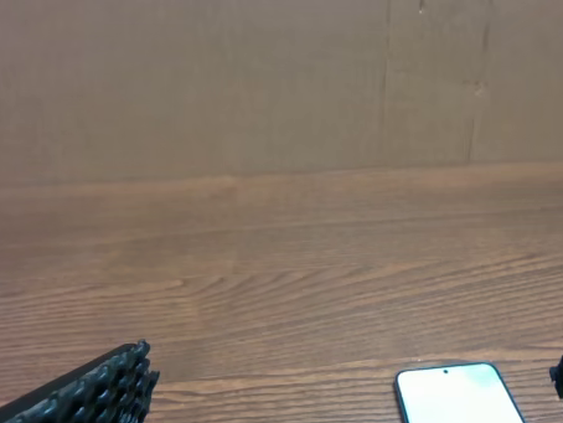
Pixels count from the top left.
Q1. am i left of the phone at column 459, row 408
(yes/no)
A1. yes

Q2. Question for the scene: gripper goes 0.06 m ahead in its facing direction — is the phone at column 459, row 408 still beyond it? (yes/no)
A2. yes

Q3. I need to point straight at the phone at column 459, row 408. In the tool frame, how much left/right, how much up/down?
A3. right 0.079 m, down 0.157 m

